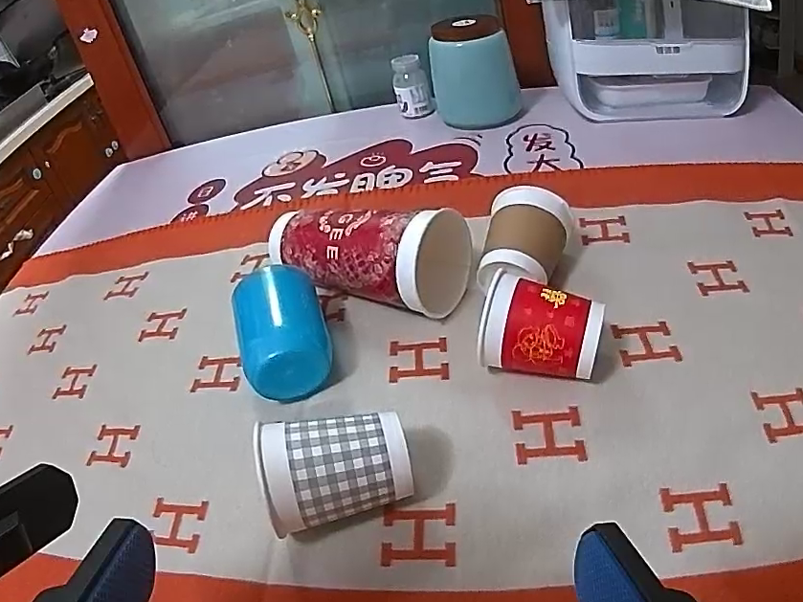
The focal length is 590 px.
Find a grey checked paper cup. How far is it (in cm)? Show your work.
Pixel: (333, 471)
Endpoints: (259, 482), (410, 461)
Apparent size = sqrt((410 - 259)^2 + (482 - 461)^2) = 152 px
True size: about 8.7 cm
Depth = focal length * true size / apparent size = 590 * 8.7 / 152 = 33.8 cm
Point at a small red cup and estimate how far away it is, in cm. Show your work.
Pixel: (540, 327)
Endpoints: (482, 317), (600, 341)
Apparent size = sqrt((600 - 482)^2 + (341 - 317)^2) = 120 px
True size: about 8.0 cm
Depth = focal length * true size / apparent size = 590 * 8.0 / 120 = 39.3 cm
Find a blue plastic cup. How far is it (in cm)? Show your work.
Pixel: (279, 334)
Endpoints: (237, 338), (326, 324)
Apparent size = sqrt((326 - 237)^2 + (338 - 324)^2) = 90 px
True size: about 6.9 cm
Depth = focal length * true size / apparent size = 590 * 6.9 / 90 = 45.2 cm
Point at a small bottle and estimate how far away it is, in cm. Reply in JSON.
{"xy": [411, 87], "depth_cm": 75.1}
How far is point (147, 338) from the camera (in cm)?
56.4
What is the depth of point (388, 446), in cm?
33.8
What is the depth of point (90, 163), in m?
1.910
